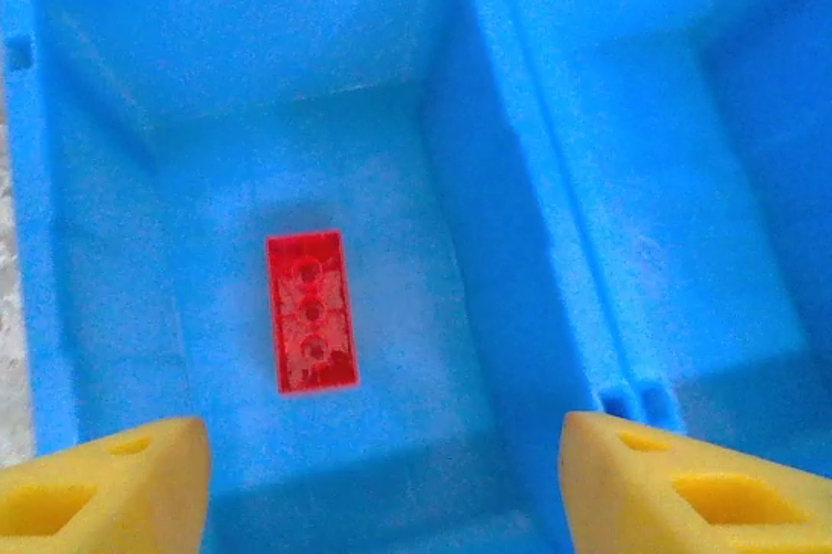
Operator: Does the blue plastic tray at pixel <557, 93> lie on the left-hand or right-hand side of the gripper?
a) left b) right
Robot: b
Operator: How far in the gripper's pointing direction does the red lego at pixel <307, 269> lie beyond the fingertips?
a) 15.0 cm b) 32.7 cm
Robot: a
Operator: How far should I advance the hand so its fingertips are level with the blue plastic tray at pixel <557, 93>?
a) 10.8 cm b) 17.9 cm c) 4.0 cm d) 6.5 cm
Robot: a
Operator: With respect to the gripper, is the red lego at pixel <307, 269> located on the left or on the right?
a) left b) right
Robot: a
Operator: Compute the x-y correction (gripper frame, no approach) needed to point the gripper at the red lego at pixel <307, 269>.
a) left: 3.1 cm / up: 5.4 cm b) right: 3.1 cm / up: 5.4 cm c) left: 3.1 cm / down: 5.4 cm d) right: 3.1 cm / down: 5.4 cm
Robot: c
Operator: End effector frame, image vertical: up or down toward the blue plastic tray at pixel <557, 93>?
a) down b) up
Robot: b
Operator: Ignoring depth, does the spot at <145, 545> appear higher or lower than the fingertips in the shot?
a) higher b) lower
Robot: b
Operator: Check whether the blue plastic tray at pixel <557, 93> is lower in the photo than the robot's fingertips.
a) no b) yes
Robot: a
